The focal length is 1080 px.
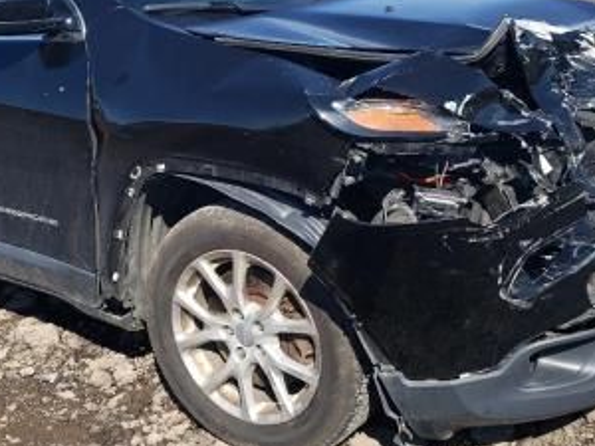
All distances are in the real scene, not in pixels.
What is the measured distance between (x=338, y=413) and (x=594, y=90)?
1258 millimetres

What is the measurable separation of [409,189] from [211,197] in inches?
30.0

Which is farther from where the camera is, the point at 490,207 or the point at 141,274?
the point at 141,274

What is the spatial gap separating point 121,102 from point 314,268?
0.93m

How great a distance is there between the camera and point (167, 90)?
11.4 ft

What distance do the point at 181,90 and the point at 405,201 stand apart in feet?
2.82

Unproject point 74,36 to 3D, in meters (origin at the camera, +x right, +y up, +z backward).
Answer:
(-0.78, 0.65, -3.68)

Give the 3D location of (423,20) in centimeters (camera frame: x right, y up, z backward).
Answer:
(41, 67, -359)

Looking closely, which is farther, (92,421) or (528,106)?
(92,421)

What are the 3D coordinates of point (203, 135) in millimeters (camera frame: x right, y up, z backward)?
(-296, 274, -3365)

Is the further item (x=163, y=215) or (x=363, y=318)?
(x=163, y=215)

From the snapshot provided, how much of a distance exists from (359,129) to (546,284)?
25.8 inches

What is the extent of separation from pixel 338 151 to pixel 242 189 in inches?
15.5

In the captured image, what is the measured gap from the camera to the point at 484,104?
3.17m

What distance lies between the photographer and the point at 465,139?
9.99ft

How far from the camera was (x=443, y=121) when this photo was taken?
3.07 m

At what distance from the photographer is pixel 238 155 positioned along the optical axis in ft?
10.8

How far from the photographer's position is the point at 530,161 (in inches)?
123

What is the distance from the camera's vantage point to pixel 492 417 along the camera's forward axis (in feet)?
10.3

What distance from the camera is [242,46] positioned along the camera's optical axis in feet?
11.1

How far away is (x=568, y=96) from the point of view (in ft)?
10.9
